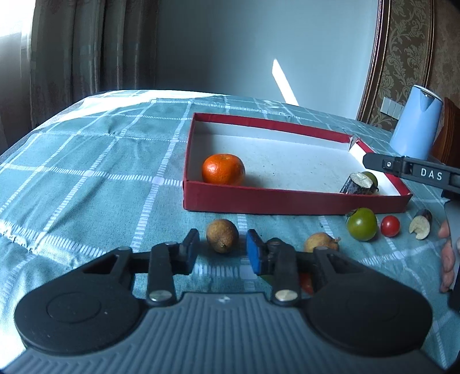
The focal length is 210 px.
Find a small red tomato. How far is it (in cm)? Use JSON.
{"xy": [390, 226], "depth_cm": 18.5}
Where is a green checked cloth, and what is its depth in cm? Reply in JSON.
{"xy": [93, 183], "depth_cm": 20.5}
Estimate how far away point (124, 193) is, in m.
0.201
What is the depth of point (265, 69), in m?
1.034
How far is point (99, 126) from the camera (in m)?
0.329
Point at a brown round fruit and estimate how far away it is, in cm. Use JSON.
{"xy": [222, 236], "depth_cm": 15.0}
